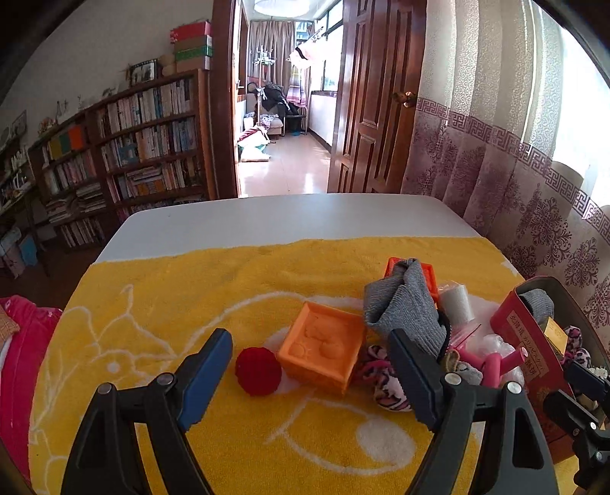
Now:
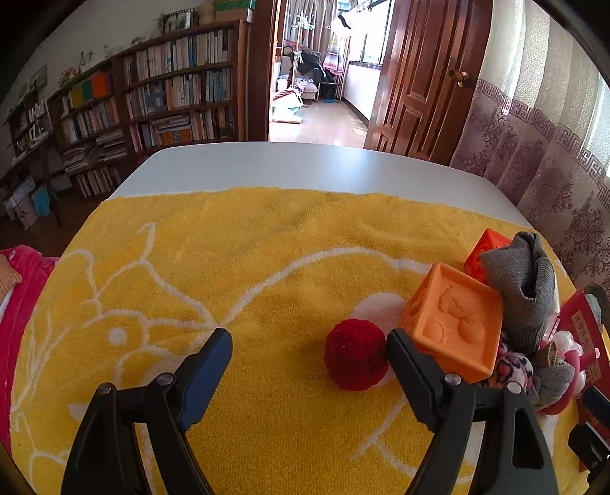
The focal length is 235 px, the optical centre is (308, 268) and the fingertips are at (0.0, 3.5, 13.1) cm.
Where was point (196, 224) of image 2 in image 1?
[162, 284]
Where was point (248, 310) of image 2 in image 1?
[196, 344]
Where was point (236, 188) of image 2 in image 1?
[190, 252]
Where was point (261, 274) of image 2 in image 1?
[205, 319]
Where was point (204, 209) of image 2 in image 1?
[166, 271]
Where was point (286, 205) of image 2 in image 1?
[226, 263]
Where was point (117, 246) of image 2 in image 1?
[107, 304]
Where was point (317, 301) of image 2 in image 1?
[242, 336]
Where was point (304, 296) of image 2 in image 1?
[233, 333]
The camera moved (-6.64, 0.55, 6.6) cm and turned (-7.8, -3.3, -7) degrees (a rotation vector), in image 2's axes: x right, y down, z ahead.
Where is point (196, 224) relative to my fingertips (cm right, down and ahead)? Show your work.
Match in image 1: (162, 284)
Lens distortion: too large to triangulate
Estimated depth ~ 21.0 cm
Right of the camera ~ -11.1 cm
Down from the camera ~ -4.4 cm
Offset = (right, down, depth) - fingertips = (-11.1, -4.4, 21.0) - (0.0, 3.5, 13.1) = (-11.1, -7.9, 7.9) cm
If I closed now, would that point be between the fingertips? no
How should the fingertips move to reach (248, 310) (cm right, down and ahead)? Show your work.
Match in image 1: (196, 344)
Lens distortion: too large to triangulate
Estimated depth ~ 15.7 cm
Right of the camera = (x - centre x) * depth / focal length = (248 - 308) * 15.7 / 235 = -4.0 cm
Down from the camera = (y - centre y) * depth / focal length = (310 - 268) * 15.7 / 235 = 2.8 cm
Offset = (right, down, depth) - fingertips = (-4.0, 2.8, 15.7) - (0.0, 3.5, 13.1) = (-4.0, -0.7, 2.6) cm
If I closed now, would that point be between the fingertips? no
